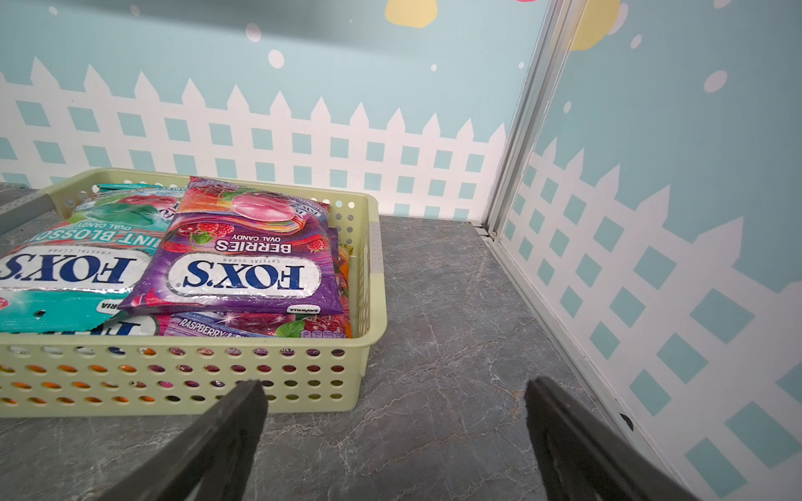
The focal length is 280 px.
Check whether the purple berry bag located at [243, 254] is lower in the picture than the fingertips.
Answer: no
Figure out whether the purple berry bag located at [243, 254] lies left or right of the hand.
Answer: left
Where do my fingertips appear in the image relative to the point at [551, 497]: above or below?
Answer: above
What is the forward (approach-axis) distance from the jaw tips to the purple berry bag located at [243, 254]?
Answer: ~12.6 cm
